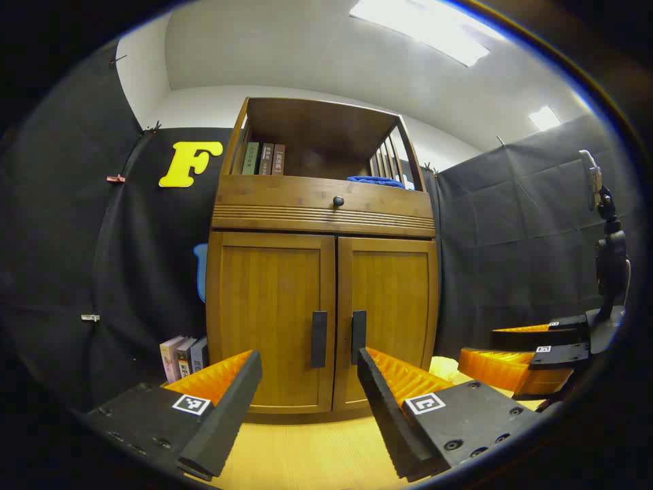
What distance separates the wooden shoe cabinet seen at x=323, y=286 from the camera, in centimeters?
approximately 46.6 centimeters
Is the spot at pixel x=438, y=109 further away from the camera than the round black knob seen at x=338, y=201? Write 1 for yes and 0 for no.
1
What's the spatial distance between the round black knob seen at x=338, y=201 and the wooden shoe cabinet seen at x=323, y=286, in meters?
approximately 0.218 meters
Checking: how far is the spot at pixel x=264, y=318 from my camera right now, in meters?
approximately 0.426 meters
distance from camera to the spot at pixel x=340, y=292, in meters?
approximately 0.469 meters
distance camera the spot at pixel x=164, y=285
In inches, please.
approximately 27.9 inches
